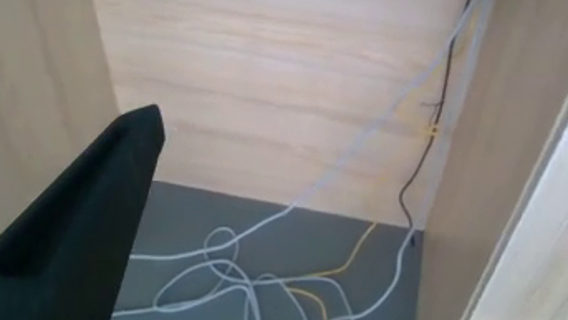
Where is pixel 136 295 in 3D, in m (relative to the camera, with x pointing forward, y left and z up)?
(1.247, 0.318, -0.297)

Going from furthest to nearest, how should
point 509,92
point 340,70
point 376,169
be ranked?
point 376,169 → point 340,70 → point 509,92

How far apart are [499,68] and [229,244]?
776 millimetres

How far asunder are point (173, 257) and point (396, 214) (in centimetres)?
53.3

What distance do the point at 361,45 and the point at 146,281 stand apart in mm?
702

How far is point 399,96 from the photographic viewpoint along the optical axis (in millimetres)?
1088

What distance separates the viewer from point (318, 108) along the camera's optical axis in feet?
3.819

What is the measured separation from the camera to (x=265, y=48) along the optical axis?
43.22 inches

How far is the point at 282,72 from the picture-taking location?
1.126 metres

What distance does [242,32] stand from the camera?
3.556 ft

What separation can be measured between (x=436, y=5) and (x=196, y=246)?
0.765 m

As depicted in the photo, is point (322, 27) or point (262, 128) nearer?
point (322, 27)

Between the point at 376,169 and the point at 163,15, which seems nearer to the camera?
the point at 163,15

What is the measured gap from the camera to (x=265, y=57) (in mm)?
1110

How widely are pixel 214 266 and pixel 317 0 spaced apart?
2.103 ft

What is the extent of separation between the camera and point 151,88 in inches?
49.06

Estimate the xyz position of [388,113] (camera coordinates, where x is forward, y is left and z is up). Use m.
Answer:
(1.126, -0.217, 0.095)

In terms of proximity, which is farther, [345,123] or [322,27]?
[345,123]

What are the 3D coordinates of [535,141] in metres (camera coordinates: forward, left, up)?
(0.541, -0.256, 0.018)

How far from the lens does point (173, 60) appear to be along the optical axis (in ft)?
3.865

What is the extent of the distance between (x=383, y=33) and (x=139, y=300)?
0.766 m

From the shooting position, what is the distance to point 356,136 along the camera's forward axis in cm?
119.2

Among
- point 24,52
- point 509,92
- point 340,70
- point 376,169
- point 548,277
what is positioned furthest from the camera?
point 376,169
